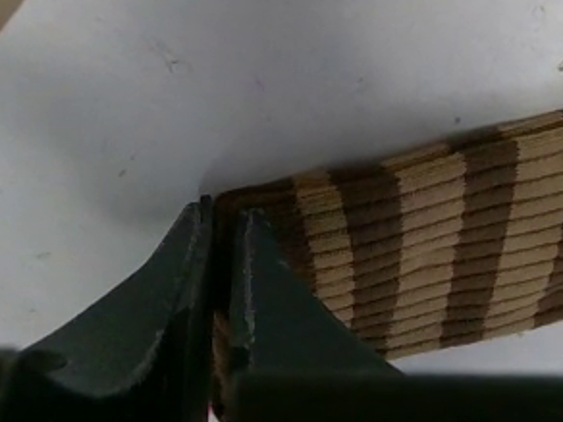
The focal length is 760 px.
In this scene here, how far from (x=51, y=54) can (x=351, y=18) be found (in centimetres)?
5.1

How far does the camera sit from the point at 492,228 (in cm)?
17.3

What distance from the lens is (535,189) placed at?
0.166 meters

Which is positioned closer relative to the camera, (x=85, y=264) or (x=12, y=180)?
(x=12, y=180)

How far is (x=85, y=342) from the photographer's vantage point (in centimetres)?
8.1

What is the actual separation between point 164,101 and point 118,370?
69 mm

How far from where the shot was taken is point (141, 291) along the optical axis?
3.89 inches

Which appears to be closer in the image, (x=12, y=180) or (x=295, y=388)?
(x=295, y=388)

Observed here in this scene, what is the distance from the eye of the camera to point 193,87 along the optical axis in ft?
0.430

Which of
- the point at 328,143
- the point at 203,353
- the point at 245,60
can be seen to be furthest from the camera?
the point at 328,143

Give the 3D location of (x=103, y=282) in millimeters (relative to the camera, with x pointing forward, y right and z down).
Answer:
(168, -39, 16)

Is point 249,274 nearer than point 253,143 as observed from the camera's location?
Yes

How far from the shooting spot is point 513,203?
0.551 feet

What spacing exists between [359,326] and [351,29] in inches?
3.34

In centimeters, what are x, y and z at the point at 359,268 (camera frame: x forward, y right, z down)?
(17.3, 1.7, 1.3)

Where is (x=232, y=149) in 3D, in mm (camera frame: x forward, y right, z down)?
(144, -9, -12)

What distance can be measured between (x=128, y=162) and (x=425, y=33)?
2.35 inches

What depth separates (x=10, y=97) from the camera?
0.408ft

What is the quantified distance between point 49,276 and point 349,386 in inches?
5.44

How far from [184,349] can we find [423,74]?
3.10 inches

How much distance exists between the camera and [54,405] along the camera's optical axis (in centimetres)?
4.3

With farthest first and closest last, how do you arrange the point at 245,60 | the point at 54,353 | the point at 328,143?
1. the point at 328,143
2. the point at 245,60
3. the point at 54,353

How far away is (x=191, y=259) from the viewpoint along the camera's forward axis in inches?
4.42
